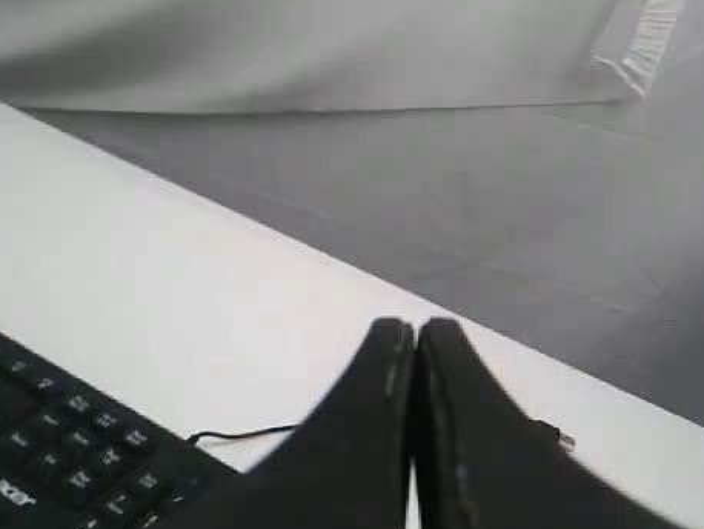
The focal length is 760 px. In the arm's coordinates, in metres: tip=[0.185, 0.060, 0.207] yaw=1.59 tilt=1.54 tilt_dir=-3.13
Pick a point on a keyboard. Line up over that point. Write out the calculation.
Keyboard: pixel (39, 472)
Going straight down, the gripper lands: below the picture
Error right in the picture ~ -0.103 m
Error up in the picture ~ 0.186 m
Picture right, in the arm's axes = (cos(yaw), sin(yaw)) = (cos(1.59), sin(1.59)) = (-0.019, 1.000)
Picture up, in the arm's axes = (-sin(yaw), cos(yaw)) = (-1.000, -0.019)
Move = error right * picture right + error up * picture up = -0.103 * (-0.019, 1.000) + 0.186 * (-1.000, -0.019) = (-0.184, -0.107) m
Goal = tip + move = (0.185, 0.060) + (-0.184, -0.107) = (0.001, -0.047) m
Length of the move = sqrt((-0.184)**2 + (-0.107)**2) = 0.213 m
Already lined up (within 0.02 m)? 0.213 >= 0.02, so no
